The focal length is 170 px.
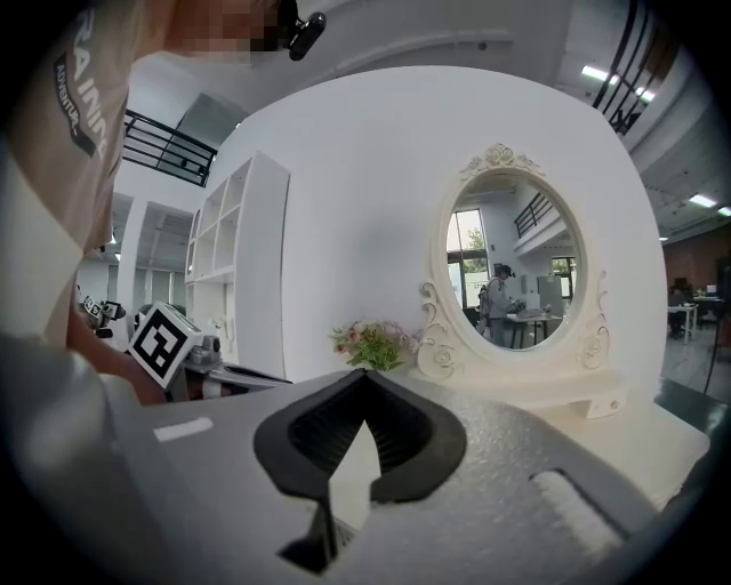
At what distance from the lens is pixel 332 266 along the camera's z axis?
27.96 inches

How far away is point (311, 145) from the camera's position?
831mm

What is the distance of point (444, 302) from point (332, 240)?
505 mm

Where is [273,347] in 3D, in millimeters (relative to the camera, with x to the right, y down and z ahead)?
(-448, 288, 767)

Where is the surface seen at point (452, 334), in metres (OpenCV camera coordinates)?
(0.260, 0.132, 0.469)

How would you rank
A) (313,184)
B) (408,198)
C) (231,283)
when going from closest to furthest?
(408,198), (313,184), (231,283)

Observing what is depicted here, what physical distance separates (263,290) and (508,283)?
96.3 centimetres

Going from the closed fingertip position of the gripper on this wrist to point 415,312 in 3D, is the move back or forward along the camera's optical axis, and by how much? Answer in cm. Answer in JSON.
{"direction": "forward", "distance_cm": 45.7}

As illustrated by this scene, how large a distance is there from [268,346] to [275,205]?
73.1 centimetres

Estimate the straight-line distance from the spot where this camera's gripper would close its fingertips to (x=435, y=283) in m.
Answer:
0.44

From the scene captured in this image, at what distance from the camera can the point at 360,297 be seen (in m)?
0.65

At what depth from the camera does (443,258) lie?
48.0 centimetres

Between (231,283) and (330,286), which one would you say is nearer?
(330,286)

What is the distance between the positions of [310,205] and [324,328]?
0.60 metres

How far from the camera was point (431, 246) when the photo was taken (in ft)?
1.65

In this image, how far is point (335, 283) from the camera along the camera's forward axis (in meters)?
0.70

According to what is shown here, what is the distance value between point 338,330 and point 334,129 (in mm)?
1066

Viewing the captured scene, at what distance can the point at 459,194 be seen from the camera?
46.2 centimetres

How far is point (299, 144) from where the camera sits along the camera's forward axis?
878 mm

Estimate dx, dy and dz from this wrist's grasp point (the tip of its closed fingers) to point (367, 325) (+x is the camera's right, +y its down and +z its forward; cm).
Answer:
(1.4, 4.8, 37.6)

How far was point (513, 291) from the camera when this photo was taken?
0.43 meters

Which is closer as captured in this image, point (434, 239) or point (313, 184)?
point (434, 239)

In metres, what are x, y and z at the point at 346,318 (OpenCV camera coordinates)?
(-0.072, 0.114, 0.671)

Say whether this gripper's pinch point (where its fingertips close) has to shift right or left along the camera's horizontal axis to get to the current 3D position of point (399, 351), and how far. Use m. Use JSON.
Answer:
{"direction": "right", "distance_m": 0.112}

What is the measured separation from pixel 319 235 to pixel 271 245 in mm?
267

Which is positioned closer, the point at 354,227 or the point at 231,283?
the point at 354,227

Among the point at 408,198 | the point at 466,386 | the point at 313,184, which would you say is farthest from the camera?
the point at 313,184
